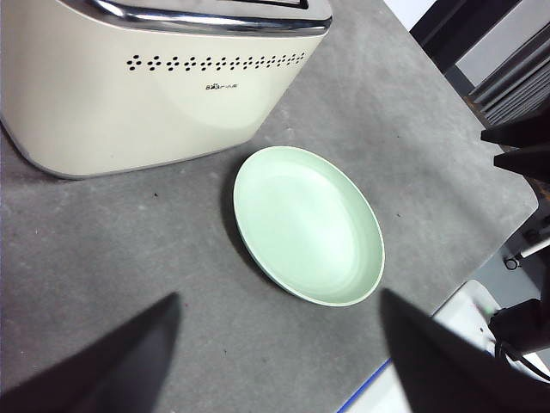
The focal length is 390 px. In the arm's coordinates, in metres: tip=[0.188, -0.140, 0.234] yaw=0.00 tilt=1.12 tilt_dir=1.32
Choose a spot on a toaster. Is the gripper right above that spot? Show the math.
Toaster: pixel (121, 85)
Going straight down, the gripper lands: below the image
Gap right in the image ≈ -0.079 m
Gap up in the image ≈ 0.169 m
Image right, in the arm's axes = (cos(yaw), sin(yaw)) = (cos(0.00), sin(0.00)) = (1.000, 0.000)
Image up, in the arm's axes = (-sin(yaw), cos(yaw)) = (0.000, 1.000)
Move = gap right × image right + gap up × image up = -0.079 × (1.000, 0.000) + 0.169 × (0.000, 1.000) = (-0.079, 0.169) m
New position = tip + move = (0.188, -0.140) + (-0.079, 0.169) = (0.109, 0.029) m
Distance to move = √((-0.079)² + 0.169²) = 0.187 m
Lined up (within 0.02 m)? 0.187 ≥ 0.02, so no
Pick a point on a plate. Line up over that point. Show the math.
Plate: pixel (310, 228)
Going straight down, the gripper lands: below the image
Gap right in the image ≈ 0.147 m
Gap up in the image ≈ 0.222 m
Image right, in the arm's axes = (cos(yaw), sin(yaw)) = (cos(0.00), sin(0.00)) = (1.000, 0.000)
Image up, in the arm's axes = (-sin(yaw), cos(yaw)) = (0.000, 1.000)
Move = gap right × image right + gap up × image up = 0.147 × (1.000, 0.000) + 0.222 × (0.000, 1.000) = (0.147, 0.222) m
New position = tip + move = (0.188, -0.140) + (0.147, 0.222) = (0.335, 0.082) m
Distance to move = √(0.147² + 0.222²) = 0.266 m
Lined up to begin with (within 0.02 m)? 0.266 ≥ 0.02, so no
